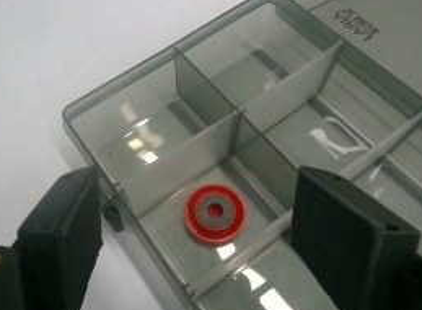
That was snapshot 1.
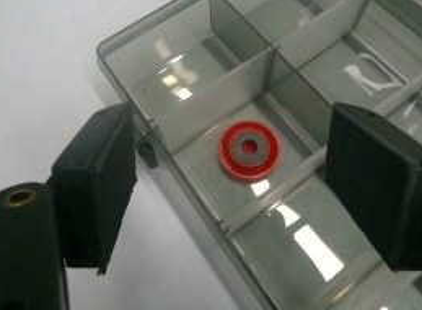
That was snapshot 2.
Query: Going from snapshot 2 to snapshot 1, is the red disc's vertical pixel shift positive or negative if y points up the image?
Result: Negative.
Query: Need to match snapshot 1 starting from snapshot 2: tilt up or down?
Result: Up.
